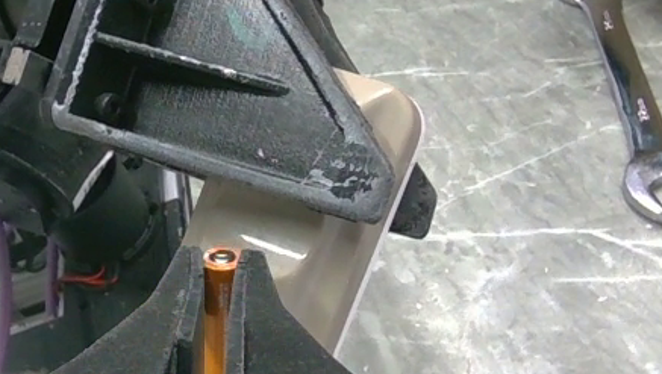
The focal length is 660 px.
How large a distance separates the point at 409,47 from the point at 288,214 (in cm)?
34.6

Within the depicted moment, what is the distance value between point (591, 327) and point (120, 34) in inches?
10.84

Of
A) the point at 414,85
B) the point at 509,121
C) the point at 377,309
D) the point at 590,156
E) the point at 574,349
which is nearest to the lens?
the point at 574,349

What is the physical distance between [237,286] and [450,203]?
11.56 inches

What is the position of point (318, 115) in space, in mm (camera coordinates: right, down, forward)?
(-3, -16, 146)

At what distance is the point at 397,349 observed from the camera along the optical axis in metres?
0.350

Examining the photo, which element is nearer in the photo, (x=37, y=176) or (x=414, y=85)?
(x=37, y=176)

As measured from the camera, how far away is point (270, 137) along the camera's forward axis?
14.9cm

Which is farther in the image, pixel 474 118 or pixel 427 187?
pixel 474 118

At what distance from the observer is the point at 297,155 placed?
0.477 ft

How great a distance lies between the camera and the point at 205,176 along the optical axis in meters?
0.149

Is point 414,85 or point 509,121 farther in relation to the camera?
point 414,85

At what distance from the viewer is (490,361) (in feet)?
1.109

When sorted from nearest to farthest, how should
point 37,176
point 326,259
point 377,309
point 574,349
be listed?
1. point 326,259
2. point 37,176
3. point 574,349
4. point 377,309

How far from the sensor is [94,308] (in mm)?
389

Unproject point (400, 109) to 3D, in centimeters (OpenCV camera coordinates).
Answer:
(1.5, -1.8, 15.4)

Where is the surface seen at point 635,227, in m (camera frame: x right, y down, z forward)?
(0.158, 0.021, 0.367)

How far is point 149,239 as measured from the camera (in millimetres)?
405

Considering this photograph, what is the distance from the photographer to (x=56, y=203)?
12.45 inches

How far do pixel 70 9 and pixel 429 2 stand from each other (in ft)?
1.256

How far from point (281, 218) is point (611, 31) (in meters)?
0.361

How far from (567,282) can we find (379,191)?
0.248m

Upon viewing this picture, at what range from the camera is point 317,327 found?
15.3 cm
